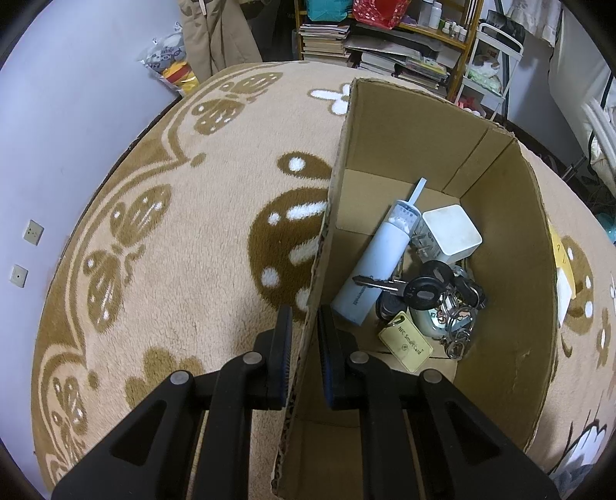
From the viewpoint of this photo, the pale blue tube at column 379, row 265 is 16.6 cm away.
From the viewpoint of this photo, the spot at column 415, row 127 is 15.4 cm away.
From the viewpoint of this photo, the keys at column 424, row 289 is 14.4 cm away.
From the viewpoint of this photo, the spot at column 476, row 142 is 14.1 cm away.
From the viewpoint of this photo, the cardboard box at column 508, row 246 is 13.1 cm away.
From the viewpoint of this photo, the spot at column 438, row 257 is 16.6 cm away.
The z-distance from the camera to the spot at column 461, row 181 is 19.1 cm.
